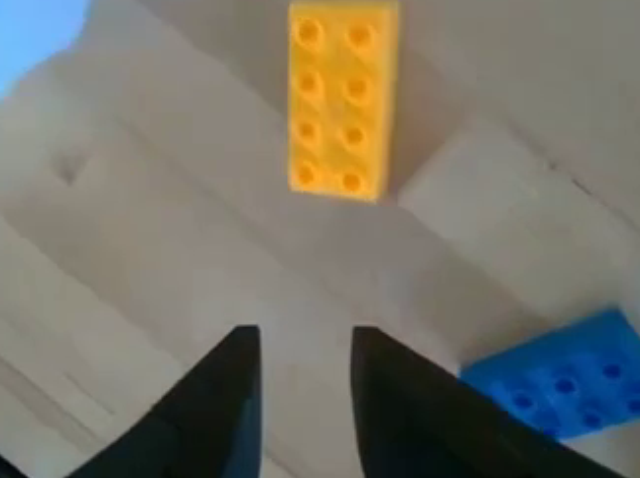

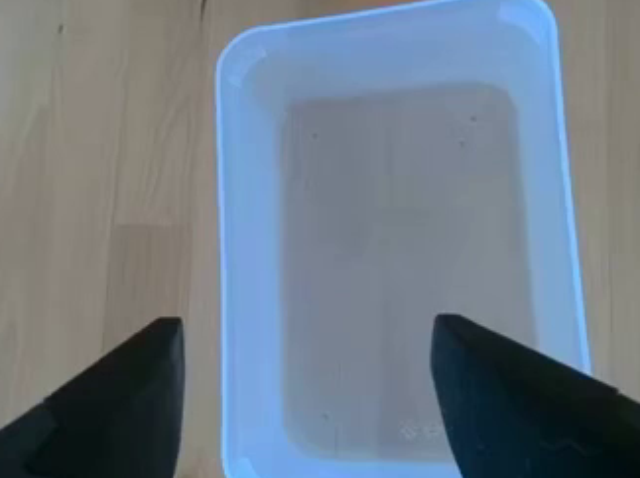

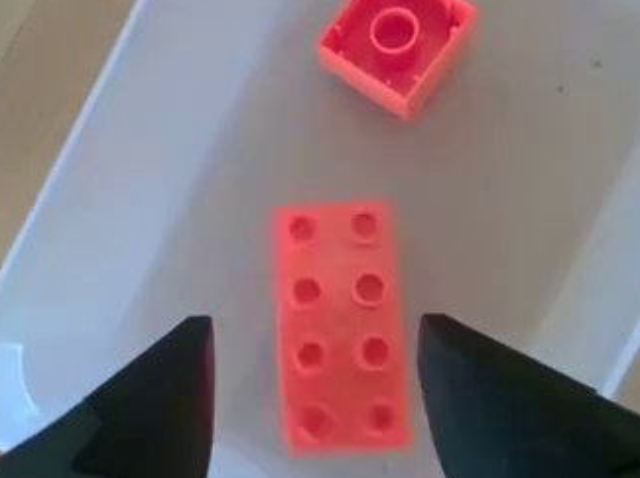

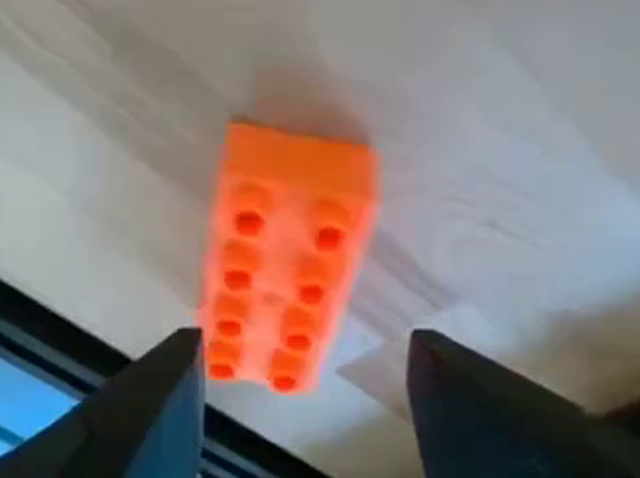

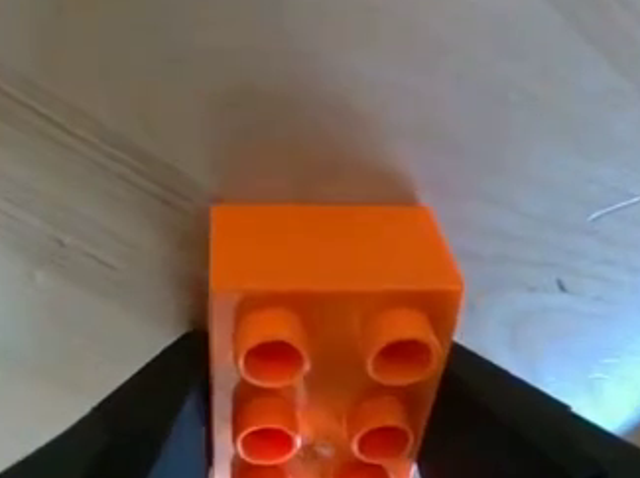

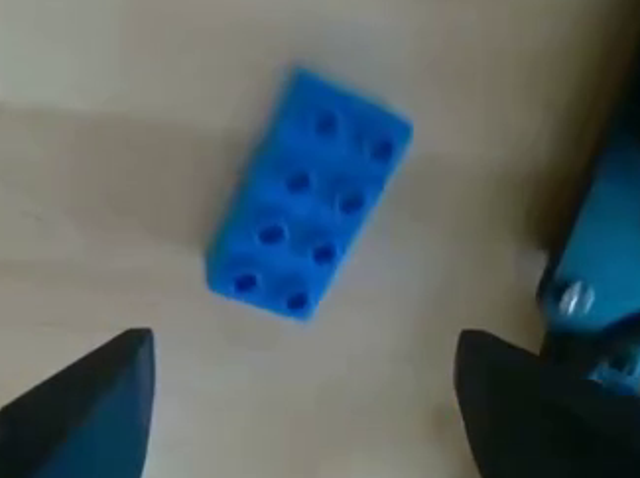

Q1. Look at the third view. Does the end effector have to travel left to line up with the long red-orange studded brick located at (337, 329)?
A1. No

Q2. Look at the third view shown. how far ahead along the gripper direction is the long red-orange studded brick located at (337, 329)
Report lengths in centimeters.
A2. The long red-orange studded brick located at (337, 329) is 5.4 centimetres ahead.

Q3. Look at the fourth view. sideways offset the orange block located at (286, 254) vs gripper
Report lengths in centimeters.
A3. It's 0.4 centimetres left.

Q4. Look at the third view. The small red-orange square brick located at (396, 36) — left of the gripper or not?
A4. No

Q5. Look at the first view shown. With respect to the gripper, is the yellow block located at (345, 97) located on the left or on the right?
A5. Hmm, right.

